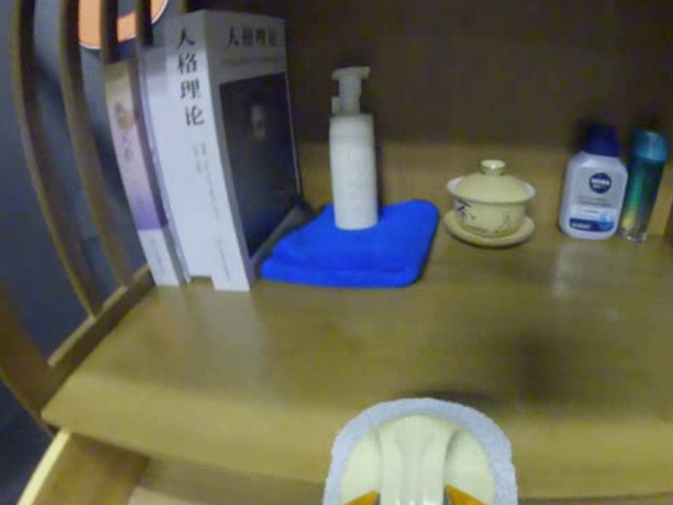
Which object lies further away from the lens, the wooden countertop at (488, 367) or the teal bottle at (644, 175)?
teal bottle
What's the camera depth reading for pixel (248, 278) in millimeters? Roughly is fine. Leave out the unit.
377
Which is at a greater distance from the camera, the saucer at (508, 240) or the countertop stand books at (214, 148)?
saucer
